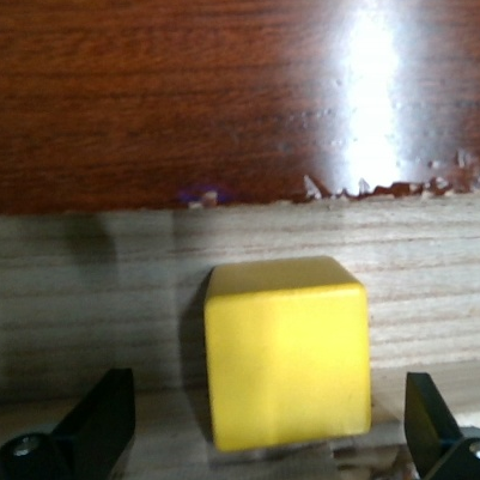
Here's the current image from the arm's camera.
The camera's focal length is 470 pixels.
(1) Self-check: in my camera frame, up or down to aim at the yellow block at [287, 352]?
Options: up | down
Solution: up
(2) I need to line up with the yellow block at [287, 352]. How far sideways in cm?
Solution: right by 0.5 centimeters
